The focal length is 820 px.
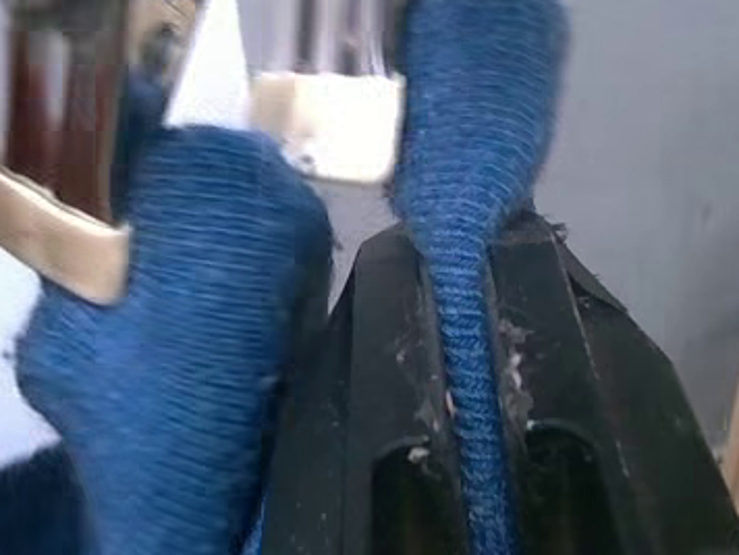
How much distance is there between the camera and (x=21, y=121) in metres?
0.077

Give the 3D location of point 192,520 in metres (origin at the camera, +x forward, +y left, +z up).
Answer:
(0.084, 0.017, -0.024)

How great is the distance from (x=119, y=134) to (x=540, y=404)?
0.149 ft

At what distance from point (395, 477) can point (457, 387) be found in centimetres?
1.3

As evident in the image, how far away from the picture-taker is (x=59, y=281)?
82 millimetres

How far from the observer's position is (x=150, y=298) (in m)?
0.079

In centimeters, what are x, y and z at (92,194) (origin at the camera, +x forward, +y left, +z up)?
(7.9, 2.6, 0.8)

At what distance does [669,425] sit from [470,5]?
5.0 centimetres

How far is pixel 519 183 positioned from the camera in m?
0.090

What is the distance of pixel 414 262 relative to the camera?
8.8cm

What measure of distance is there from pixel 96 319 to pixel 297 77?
0.036 metres

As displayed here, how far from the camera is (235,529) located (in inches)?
3.35

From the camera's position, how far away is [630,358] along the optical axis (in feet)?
0.232

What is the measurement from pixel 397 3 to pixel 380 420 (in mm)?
48

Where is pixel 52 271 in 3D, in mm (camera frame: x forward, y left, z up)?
(82, 31, 1)

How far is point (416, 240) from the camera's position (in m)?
0.089

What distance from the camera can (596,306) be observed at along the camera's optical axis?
0.256ft

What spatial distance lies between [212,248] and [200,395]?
1.4cm
